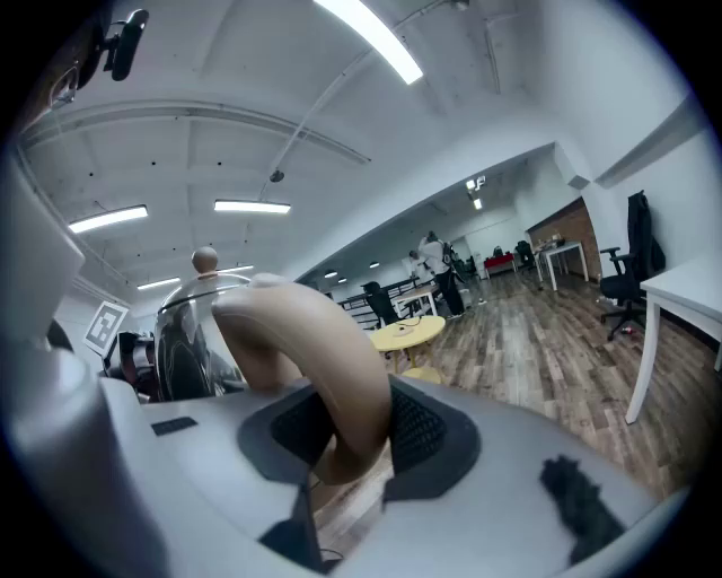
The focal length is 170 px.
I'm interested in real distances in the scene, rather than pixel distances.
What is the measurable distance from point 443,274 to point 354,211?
2.177m

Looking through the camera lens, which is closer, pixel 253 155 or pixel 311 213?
pixel 253 155

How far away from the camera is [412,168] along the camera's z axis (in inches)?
93.75

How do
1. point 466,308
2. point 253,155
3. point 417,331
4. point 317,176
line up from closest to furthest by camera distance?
point 417,331 → point 253,155 → point 317,176 → point 466,308

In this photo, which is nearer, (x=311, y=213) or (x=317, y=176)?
(x=317, y=176)

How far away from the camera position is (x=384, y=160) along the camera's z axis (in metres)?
2.641

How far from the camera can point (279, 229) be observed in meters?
4.468

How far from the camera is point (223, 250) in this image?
4266mm

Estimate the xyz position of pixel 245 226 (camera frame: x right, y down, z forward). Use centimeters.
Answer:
(-301.8, -165.0, 372.7)

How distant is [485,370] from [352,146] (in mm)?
3663

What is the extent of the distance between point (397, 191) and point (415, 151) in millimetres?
733

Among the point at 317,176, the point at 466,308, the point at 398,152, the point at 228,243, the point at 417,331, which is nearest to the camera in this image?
the point at 417,331

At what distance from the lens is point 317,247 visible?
433.1 cm

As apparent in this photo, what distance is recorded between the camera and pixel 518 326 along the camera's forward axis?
5.908ft

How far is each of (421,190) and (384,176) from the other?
0.820 metres

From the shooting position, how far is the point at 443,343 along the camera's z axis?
2.285m

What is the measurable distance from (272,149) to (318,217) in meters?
2.095

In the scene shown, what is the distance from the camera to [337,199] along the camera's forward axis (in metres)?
3.539

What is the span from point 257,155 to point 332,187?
173.0 centimetres

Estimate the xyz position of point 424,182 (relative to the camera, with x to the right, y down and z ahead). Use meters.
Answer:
(0.958, -1.677, 2.299)

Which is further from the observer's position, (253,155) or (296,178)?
(296,178)

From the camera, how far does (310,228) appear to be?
4.397 meters

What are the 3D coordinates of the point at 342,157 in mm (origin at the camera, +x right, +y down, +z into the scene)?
(-363, -2360, 2566)
